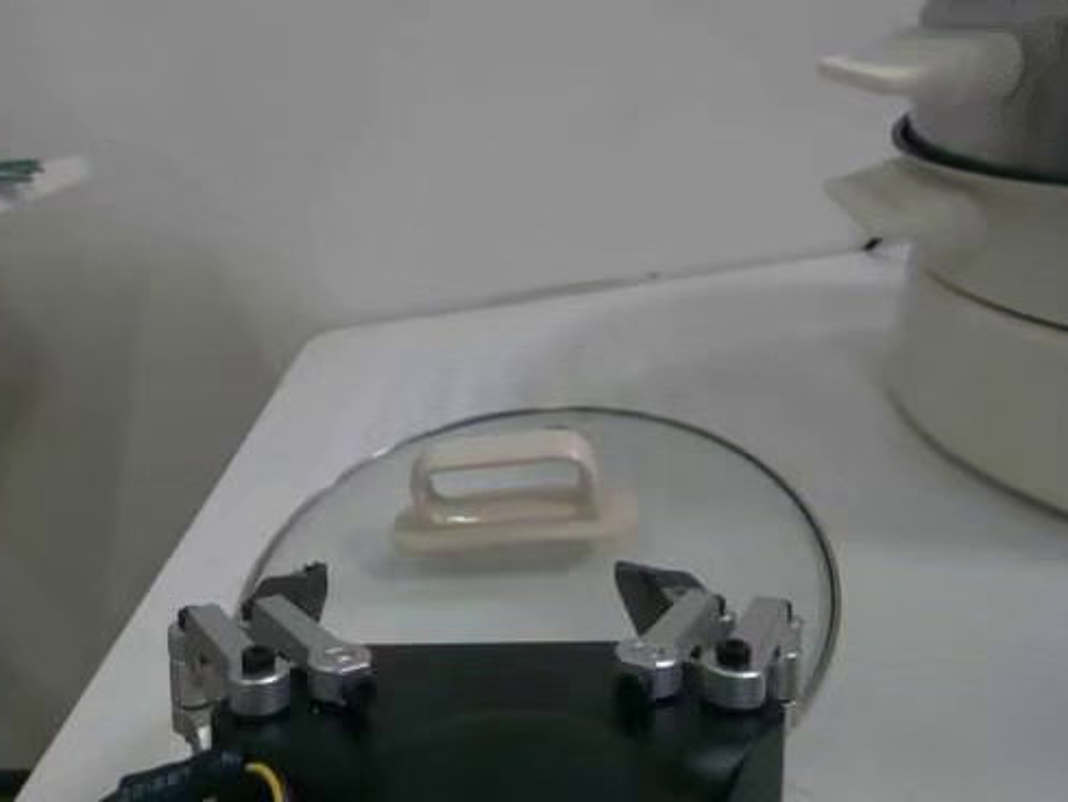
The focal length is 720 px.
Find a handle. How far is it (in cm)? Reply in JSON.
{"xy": [944, 68], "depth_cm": 26.7}
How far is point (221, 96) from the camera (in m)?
0.604
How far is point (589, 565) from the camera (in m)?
0.344
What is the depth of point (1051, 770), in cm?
22.7
